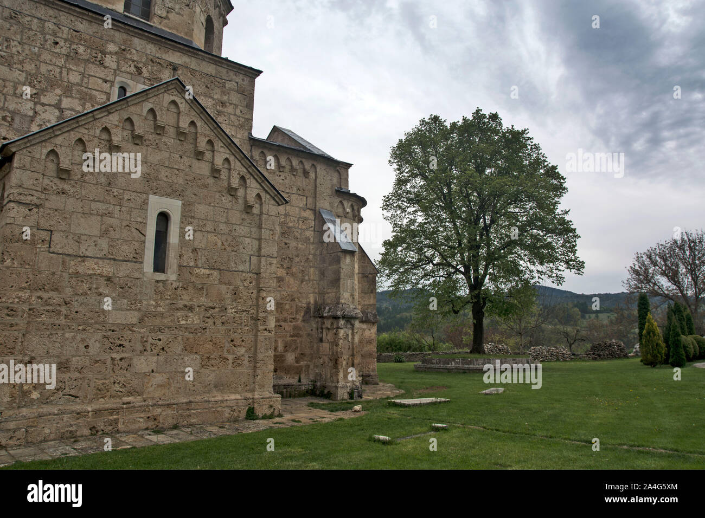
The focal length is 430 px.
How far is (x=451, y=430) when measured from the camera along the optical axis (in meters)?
7.94

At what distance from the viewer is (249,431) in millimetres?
7965

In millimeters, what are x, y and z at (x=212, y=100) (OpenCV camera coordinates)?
(-4087, -4624, 12414)

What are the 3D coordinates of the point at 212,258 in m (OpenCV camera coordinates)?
(-3.01, -0.01, 9.14)

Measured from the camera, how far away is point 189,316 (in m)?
8.70

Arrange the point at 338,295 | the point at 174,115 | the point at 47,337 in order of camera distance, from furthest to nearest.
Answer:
the point at 338,295
the point at 174,115
the point at 47,337

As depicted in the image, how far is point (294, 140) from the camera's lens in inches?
583

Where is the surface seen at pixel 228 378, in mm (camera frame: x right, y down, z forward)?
(-2646, 2543, 9055)

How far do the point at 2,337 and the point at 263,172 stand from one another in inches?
305

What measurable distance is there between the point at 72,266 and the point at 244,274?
3.23 meters

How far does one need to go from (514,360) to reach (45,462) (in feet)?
66.3

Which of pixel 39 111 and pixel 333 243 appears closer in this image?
pixel 39 111

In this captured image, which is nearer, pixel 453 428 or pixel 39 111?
pixel 453 428

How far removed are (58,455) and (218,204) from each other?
17.6 ft

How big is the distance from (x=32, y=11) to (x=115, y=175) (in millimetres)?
5261

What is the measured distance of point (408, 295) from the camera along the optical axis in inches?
1027

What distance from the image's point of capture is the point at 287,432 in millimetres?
7809

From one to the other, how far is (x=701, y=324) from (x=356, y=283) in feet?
123

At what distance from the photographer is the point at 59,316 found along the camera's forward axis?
289 inches

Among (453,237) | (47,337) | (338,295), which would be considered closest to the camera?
(47,337)

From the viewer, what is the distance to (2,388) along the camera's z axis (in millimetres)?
6703

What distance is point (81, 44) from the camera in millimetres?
10320

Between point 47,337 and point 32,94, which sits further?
point 32,94
